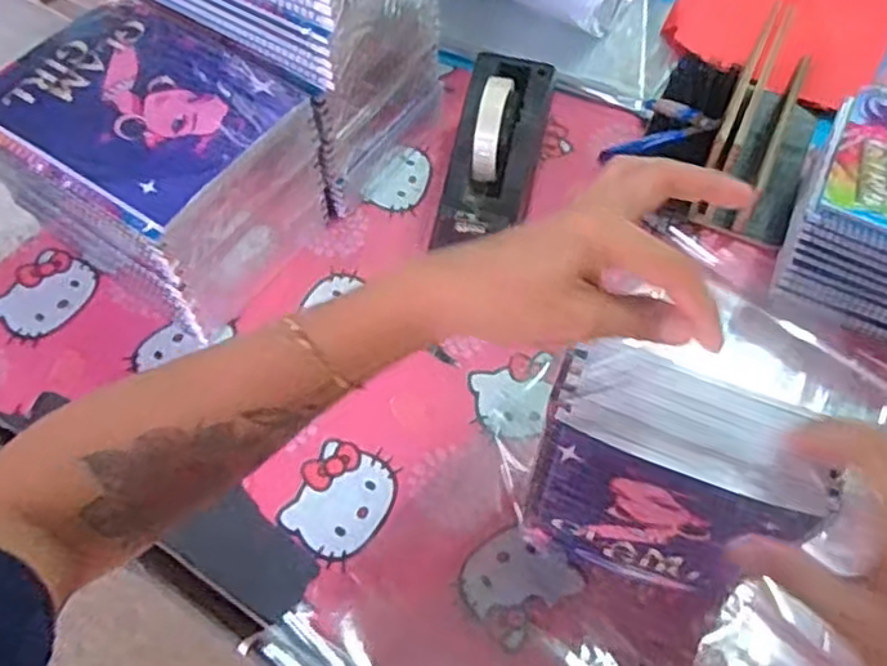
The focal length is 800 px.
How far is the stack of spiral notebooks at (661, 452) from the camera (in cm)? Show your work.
Edges: (544, 425), (829, 517)
Physical size ≈ 18.5 cm
Size in pixels = √((829 - 544)² + (517 - 425)²) = 299 px
Depth = focal length × physical size / size in pixels = 800 × 18.5 / 299 = 49.5 cm
